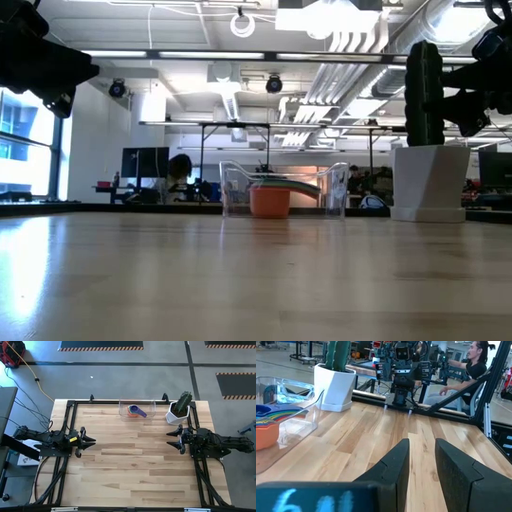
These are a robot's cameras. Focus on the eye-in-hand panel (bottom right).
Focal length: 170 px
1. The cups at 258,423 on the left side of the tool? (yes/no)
Yes.
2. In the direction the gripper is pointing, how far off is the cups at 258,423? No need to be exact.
Approx. 20 cm.
